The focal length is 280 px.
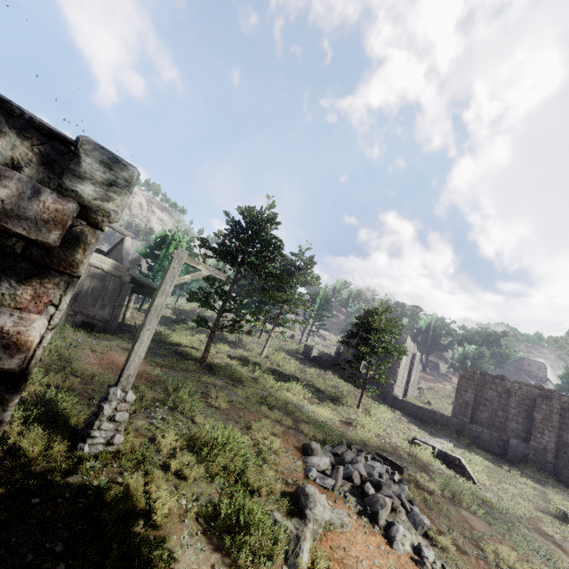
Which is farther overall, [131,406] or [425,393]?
[425,393]

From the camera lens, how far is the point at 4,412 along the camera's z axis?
1929mm

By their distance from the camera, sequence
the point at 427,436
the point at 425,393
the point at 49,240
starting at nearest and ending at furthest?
the point at 49,240 < the point at 427,436 < the point at 425,393

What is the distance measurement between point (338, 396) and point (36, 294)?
20835 mm

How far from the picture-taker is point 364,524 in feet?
23.7

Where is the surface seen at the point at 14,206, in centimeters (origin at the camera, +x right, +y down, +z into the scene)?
(-174, -50, 183)

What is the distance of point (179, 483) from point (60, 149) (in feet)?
21.3

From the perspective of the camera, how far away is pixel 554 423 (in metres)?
20.0

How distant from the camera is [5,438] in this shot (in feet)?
19.3

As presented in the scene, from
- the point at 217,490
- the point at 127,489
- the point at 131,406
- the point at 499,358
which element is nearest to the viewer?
the point at 127,489

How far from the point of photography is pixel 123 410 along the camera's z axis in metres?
6.38

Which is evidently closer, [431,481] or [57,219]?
[57,219]

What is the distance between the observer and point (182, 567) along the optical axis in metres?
4.34

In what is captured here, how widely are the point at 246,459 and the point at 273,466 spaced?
1.20m

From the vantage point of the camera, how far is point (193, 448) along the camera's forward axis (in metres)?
7.53

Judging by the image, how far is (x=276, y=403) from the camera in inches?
560

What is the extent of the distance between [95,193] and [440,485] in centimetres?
1542

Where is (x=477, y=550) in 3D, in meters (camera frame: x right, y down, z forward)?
(5.86, 8.07, 8.62)

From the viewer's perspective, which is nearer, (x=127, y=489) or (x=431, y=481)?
(x=127, y=489)

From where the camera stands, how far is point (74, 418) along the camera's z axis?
7055 millimetres

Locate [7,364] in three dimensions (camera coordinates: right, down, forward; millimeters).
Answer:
(-1821, 529, 1871)

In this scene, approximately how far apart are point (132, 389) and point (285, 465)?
6085mm

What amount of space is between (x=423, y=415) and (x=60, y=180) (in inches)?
1156
